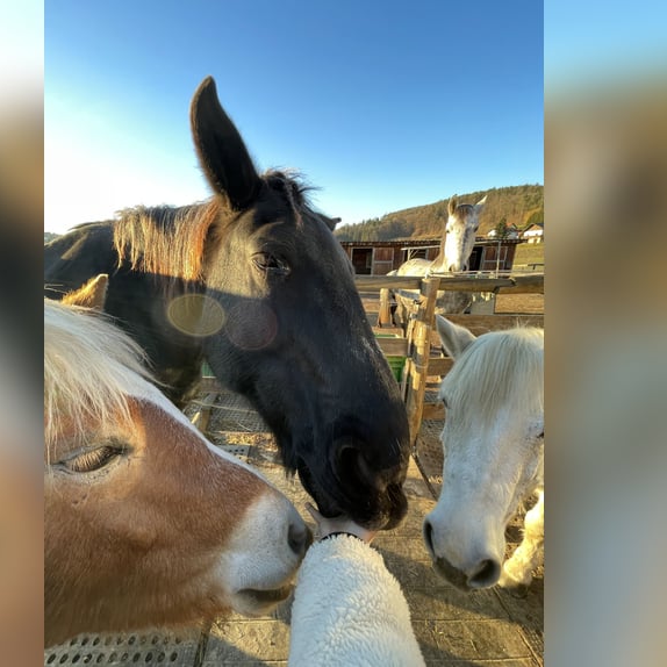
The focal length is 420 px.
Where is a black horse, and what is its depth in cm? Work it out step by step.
Pixel: (257, 317)
Edges: (163, 209), (403, 516)
Size in the image = sqrt((403 - 163)^2 + (516 - 209)^2) = 390 px
Real size ≈ 85.0 cm
Depth = focal length * real size / size in the image = 420 * 85.0 / 390 = 91.5 cm
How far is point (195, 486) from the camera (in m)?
0.650
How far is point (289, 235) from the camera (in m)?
0.911
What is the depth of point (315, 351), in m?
0.860
